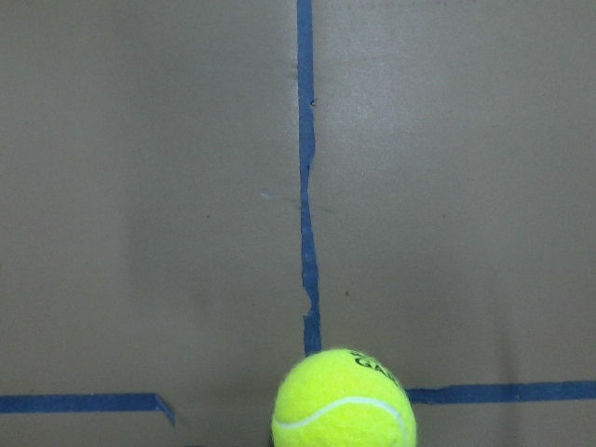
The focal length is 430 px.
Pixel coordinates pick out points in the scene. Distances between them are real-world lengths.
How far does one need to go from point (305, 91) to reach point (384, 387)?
18.3cm

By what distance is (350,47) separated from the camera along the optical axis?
28.3 cm

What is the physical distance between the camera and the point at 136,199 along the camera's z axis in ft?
0.890

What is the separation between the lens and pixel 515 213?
26.1 cm

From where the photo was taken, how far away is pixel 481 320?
9.88 inches

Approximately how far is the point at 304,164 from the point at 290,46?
8.2cm

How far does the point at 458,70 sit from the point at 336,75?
79 millimetres

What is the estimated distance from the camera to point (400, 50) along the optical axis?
0.923 ft

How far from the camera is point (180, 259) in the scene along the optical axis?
0.866 ft

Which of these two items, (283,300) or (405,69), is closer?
(283,300)

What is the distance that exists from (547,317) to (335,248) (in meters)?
0.129

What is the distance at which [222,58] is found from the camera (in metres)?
0.286

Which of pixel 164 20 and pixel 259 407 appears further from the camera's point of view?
pixel 164 20

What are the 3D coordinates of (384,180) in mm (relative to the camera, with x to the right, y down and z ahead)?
(53, -26, 267)

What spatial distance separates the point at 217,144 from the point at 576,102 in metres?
0.229

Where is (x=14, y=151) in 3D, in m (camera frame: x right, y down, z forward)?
(-0.186, -0.046, 0.280)

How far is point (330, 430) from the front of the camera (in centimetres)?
18.5

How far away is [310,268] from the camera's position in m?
0.260

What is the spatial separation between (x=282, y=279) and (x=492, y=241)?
0.420ft

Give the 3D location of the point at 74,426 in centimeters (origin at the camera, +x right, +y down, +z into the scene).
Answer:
(-13.1, 11.9, 24.9)

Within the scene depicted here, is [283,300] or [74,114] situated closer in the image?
[283,300]
